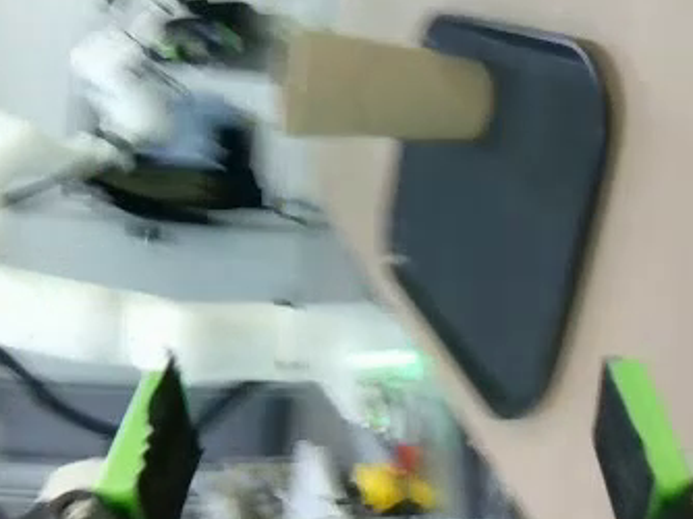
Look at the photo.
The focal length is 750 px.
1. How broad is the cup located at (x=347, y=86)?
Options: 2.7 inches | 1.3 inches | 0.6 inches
2.7 inches
